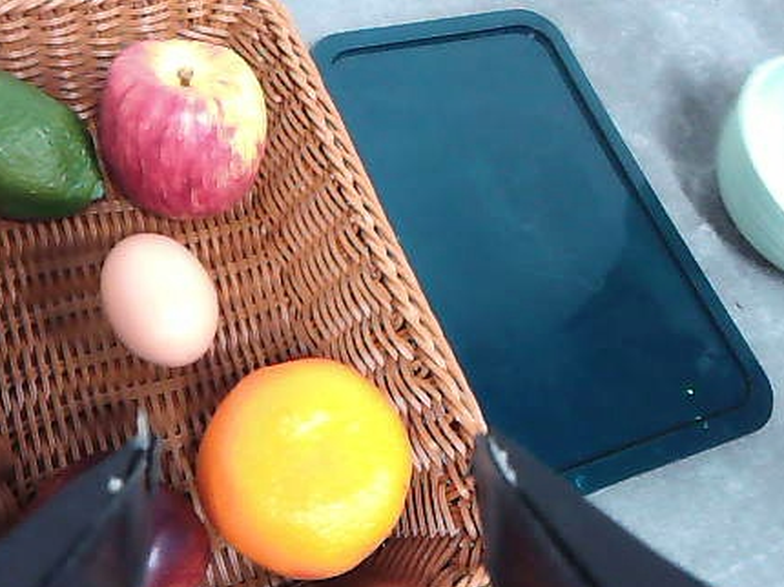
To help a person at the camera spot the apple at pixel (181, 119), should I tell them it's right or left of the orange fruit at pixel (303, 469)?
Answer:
Left
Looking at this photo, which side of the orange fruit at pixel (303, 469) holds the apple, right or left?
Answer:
Left
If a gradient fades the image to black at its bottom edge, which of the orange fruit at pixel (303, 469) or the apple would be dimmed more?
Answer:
The orange fruit
